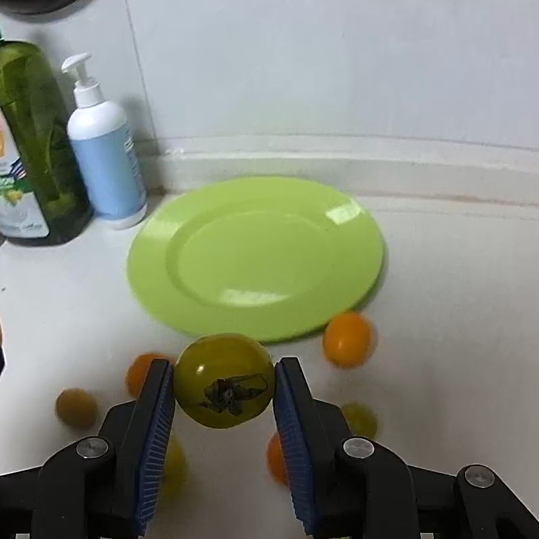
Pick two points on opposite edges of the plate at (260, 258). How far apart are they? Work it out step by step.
Real size ≈ 21.8 cm
Edge pixels: (130, 247), (380, 269)
Size in the image = √((380 − 130)² + (269 − 247)²) = 251 px
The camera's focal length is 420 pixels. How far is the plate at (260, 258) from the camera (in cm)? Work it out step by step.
Depth = focal length × real size / size in the image = 420 × 21.8 / 251 = 36.5 cm
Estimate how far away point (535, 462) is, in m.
0.179
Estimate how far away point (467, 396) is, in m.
0.229
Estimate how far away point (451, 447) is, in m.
0.206
